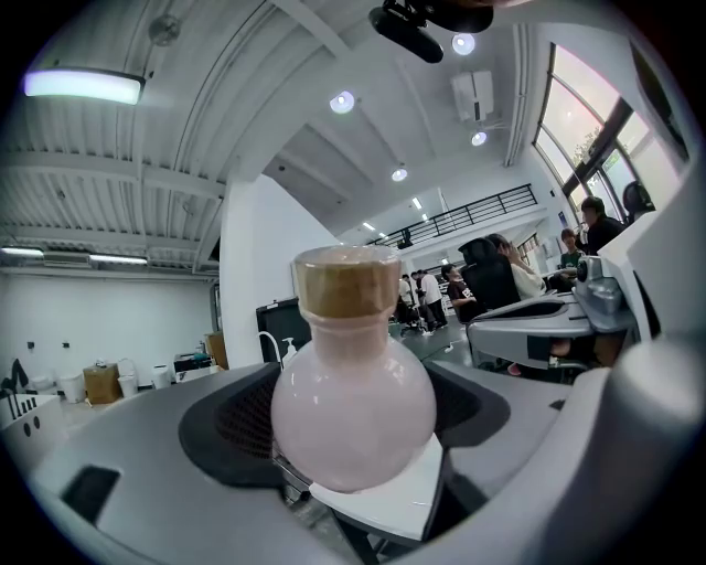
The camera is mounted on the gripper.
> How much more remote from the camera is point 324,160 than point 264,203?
8.0 feet
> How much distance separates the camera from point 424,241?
18.4 feet
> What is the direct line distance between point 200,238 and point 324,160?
15.4 feet
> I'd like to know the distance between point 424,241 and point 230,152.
19.2 feet
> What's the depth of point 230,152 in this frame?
4.0 feet
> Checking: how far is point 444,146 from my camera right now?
14.8 feet
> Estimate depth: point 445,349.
7.2 feet
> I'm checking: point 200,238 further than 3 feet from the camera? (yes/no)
Yes
